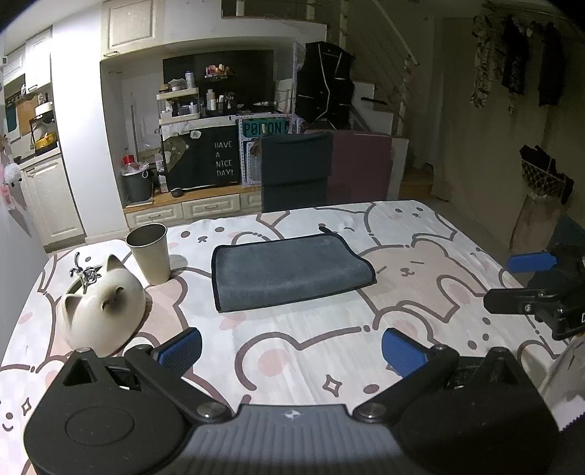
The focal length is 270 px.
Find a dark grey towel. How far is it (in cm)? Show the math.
Pixel: (289, 270)
Endpoints: (211, 282), (358, 255)
Size in pixels = √((358 - 211)² + (282 - 255)²) = 149 px
Real size ≈ 30.3 cm
Distance from the camera = focal length · real size / size in pixels = 270 · 30.3 / 149 = 54.9 cm
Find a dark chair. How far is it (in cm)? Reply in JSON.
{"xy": [295, 171], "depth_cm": 130.3}
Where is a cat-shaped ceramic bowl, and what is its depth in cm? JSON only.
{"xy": [102, 307], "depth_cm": 33.9}
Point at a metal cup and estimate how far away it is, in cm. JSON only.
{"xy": [150, 251], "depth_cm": 45.0}
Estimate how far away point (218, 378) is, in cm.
35.5
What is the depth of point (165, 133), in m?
1.77
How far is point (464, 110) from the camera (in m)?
2.13
